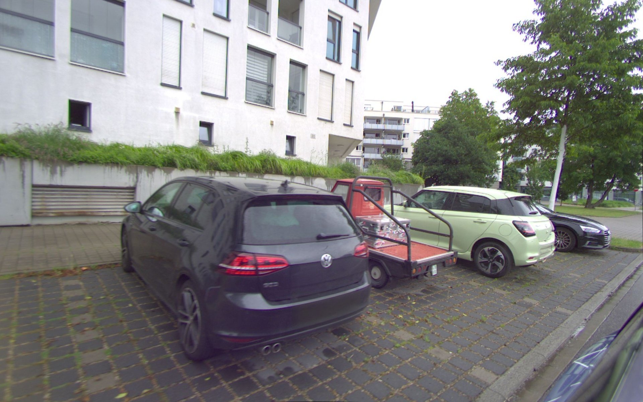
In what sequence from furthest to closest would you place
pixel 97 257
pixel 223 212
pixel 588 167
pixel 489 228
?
pixel 588 167, pixel 489 228, pixel 97 257, pixel 223 212

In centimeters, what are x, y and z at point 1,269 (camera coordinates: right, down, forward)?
(-400, 89, 421)

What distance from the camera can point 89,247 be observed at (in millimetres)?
5618

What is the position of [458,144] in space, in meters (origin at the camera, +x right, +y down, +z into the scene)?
(18.05, -6.43, 42.45)

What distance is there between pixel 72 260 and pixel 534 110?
1377 cm

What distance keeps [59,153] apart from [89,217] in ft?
5.02

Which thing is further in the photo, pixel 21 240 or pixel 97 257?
pixel 21 240

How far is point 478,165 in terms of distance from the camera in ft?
136

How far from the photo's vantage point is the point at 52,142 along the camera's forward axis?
7.78 metres

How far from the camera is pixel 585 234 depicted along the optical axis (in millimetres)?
8414

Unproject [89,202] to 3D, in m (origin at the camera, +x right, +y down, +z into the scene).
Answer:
(-5.44, 0.13, 7.93)

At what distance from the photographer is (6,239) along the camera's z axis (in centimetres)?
582

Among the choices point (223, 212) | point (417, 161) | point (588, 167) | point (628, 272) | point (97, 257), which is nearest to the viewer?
point (223, 212)

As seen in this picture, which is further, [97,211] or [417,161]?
[417,161]

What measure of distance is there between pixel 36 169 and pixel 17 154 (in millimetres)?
416

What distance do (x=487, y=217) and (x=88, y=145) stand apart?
944 centimetres

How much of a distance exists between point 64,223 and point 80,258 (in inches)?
134

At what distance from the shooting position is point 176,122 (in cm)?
1187

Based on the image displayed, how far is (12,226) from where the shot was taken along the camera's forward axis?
698cm

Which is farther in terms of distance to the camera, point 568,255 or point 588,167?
point 588,167

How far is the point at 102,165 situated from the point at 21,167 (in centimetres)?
144

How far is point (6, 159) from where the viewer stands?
268 inches

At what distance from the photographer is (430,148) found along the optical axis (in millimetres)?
45416
